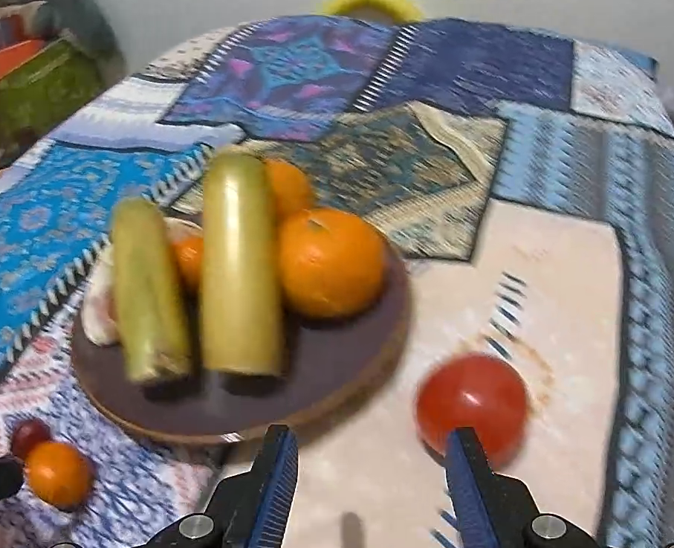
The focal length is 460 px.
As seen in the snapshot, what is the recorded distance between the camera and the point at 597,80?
1.246 feet

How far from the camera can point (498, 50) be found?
0.429 meters

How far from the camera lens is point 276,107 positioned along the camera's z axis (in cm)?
45.5

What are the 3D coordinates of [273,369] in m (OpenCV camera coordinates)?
(-0.028, 0.042, 0.199)

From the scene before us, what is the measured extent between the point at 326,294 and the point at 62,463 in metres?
0.157

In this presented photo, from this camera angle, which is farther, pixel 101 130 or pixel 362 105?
pixel 101 130

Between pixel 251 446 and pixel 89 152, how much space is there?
41.4 cm

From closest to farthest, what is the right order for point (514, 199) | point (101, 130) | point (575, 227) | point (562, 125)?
point (575, 227) < point (514, 199) < point (562, 125) < point (101, 130)

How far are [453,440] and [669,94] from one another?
2.028ft

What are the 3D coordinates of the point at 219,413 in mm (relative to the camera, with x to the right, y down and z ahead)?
(-53, 61, 195)

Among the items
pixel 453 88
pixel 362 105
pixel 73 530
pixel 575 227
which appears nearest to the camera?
pixel 73 530

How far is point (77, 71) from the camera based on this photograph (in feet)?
4.325

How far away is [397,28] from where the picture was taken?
1.718 ft

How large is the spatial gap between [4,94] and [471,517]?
157.5cm

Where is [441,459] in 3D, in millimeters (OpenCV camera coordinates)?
(46, 81, 187)

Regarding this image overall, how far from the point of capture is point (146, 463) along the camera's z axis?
19.6 cm

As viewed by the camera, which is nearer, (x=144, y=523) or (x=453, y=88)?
(x=144, y=523)

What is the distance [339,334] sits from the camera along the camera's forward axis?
23.2 cm

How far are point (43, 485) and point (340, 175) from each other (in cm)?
28.9

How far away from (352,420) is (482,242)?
138 millimetres

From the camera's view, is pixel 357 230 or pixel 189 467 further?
pixel 357 230

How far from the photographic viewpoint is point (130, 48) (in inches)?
53.88

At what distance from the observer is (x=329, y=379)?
20.1 centimetres
